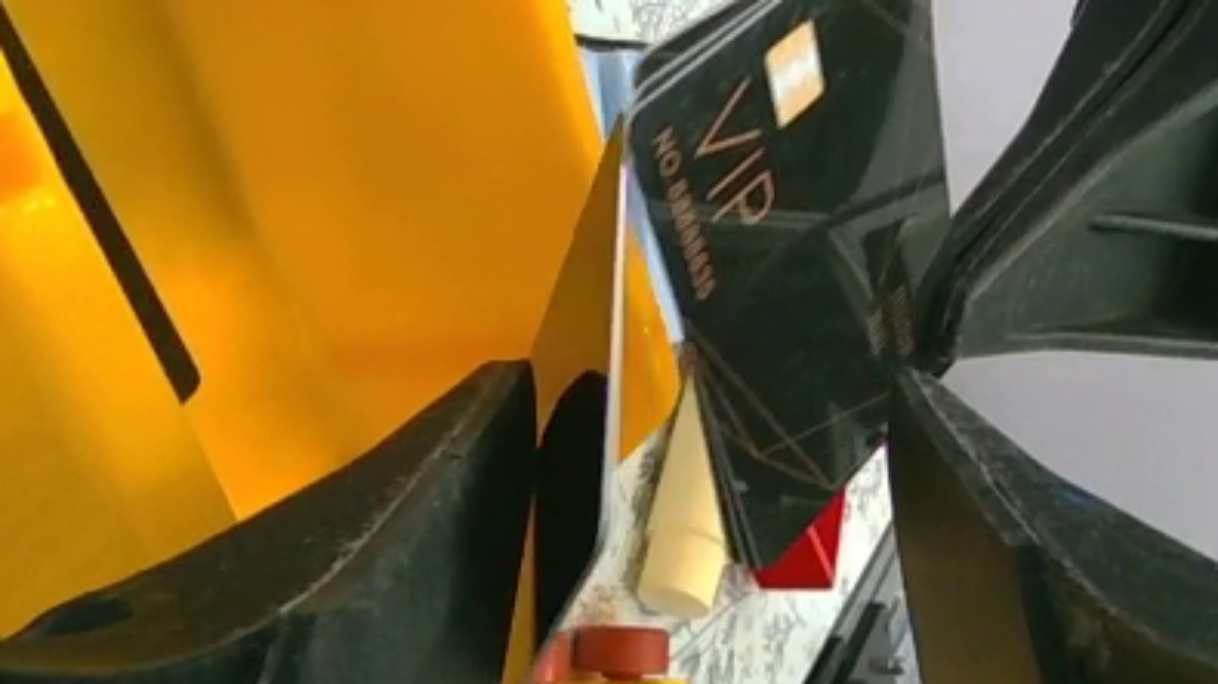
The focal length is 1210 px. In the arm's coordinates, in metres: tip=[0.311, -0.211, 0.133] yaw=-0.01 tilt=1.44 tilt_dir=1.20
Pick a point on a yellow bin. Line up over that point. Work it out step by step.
Yellow bin: at (180, 143)
Where the gripper would land: (696, 395)
Error right in the image ≈ 0.019 m (as if seen from straight overhead; perspective puts the point's pixel left of the landing spot)
Error up in the image ≈ 0.057 m
Image right, in the arm's axes = (cos(yaw), sin(yaw)) = (cos(-0.01), sin(-0.01)) = (1.000, -0.010)
Image up, in the arm's axes = (-sin(yaw), cos(yaw)) = (0.010, 1.000)
Move = error right · image right + error up · image up = 0.019 · (1.000, -0.010) + 0.057 · (0.010, 1.000) = (0.020, 0.057) m
Target = tip + move = (0.311, -0.211) + (0.020, 0.057) = (0.331, -0.154) m
Distance to move = √(0.020² + 0.057²) = 0.060 m
Lined up to begin with (within 0.02 m)? 0.060 ≥ 0.02, so no
